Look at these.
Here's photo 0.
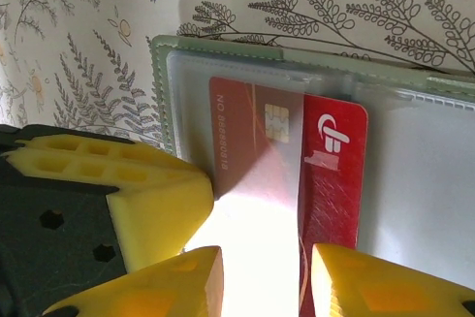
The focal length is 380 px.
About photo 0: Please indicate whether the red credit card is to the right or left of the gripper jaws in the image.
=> right
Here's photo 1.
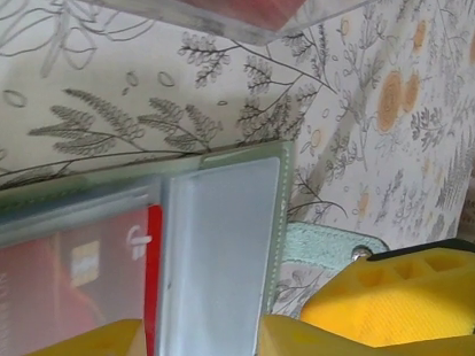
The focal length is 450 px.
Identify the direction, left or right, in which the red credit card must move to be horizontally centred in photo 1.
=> right
